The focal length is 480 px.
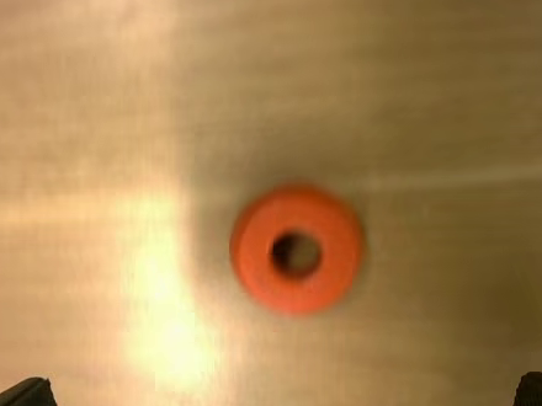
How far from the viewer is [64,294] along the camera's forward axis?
0.174 metres

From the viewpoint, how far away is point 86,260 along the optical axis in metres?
0.172

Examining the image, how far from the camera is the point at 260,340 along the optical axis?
174 millimetres

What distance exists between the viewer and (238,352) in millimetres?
175

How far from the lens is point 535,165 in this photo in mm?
162

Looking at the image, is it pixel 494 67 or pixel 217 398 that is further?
pixel 217 398

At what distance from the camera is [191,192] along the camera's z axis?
6.56 inches

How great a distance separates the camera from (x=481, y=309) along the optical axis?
0.558ft

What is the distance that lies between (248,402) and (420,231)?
9.0 centimetres

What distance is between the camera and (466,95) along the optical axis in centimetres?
16.0

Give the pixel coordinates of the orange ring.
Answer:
(297, 210)

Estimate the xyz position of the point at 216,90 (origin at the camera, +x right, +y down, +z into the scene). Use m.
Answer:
(-0.018, -0.037, 0.161)

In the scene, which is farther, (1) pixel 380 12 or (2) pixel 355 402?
(2) pixel 355 402

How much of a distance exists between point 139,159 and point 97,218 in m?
0.026

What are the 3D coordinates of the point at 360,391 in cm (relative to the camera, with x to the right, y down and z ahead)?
(3.3, 7.1, 17.6)

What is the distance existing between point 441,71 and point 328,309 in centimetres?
8.9

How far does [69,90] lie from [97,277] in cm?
6.5
